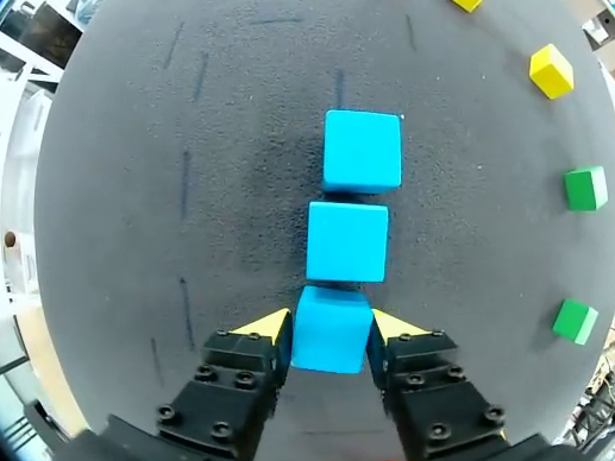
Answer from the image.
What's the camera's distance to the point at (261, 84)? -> Roughly 4.8 in.
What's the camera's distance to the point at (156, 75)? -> Roughly 4.9 in.
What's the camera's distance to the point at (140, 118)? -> Roughly 4.9 in.
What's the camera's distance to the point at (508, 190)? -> Roughly 4.6 in.
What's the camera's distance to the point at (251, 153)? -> Roughly 4.8 in.
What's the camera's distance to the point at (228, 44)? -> Roughly 4.7 in.
